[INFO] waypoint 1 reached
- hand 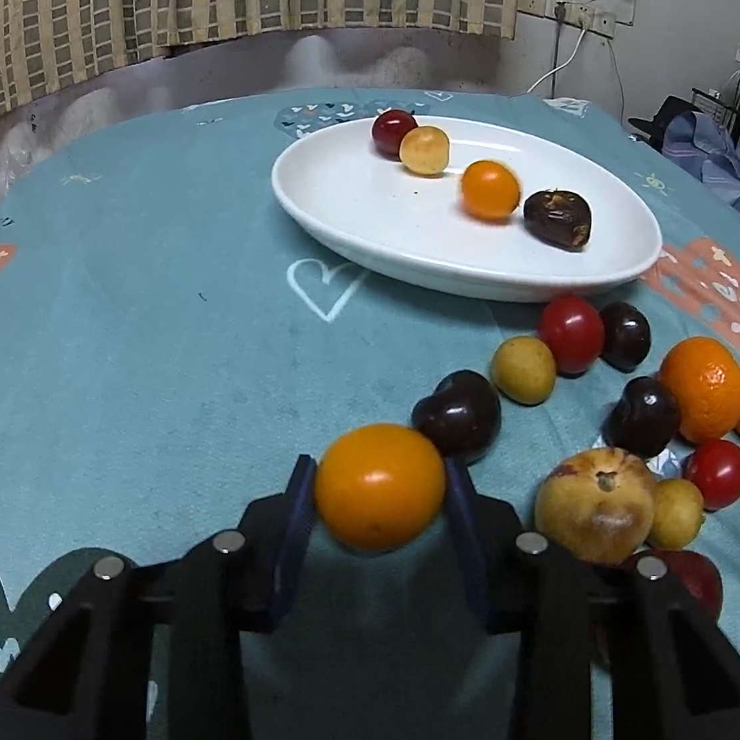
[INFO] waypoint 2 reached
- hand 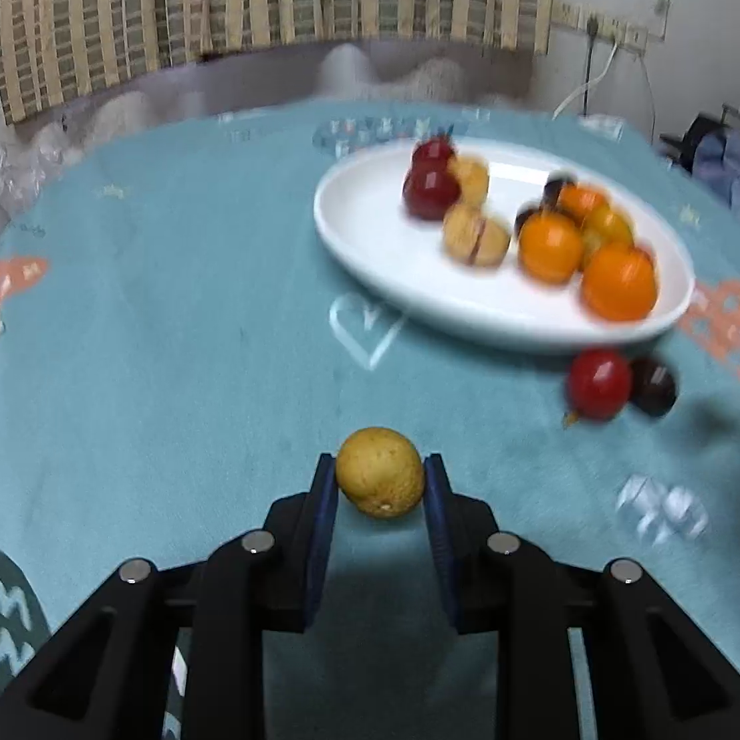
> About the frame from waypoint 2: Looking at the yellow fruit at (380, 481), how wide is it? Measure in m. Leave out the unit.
0.025
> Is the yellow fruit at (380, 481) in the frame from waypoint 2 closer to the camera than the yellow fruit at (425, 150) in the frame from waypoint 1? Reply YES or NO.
YES
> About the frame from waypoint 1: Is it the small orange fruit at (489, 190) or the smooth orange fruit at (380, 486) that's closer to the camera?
smooth orange fruit
